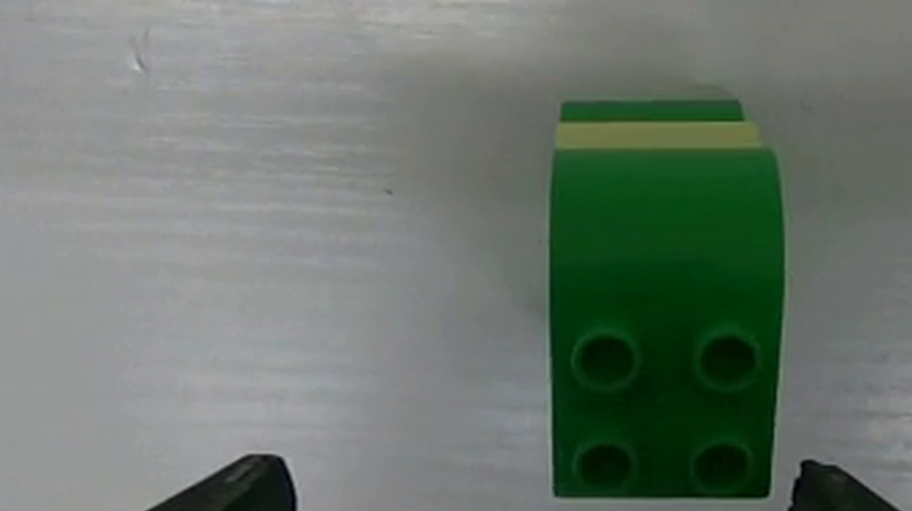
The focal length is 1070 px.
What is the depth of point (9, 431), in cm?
21.9
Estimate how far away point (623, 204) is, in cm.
14.3
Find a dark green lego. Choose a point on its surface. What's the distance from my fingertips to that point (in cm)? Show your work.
Where the fingertips would meet: pixel (522, 485), depth ≈ 14.9 cm
Dark green lego: pixel (667, 317), depth ≈ 14.1 cm
Forward = object depth - fingertip depth = 14.1 - 14.9 = -0.8 cm
Right of the fingertips ≈ 1.9 cm
Down from the fingertips ≈ -2.3 cm
Total distance = √(forward² + right² + down²) = √((-0.8)² + 1.9² + (-2.3)²) = 3.1 cm
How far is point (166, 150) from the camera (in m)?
0.194
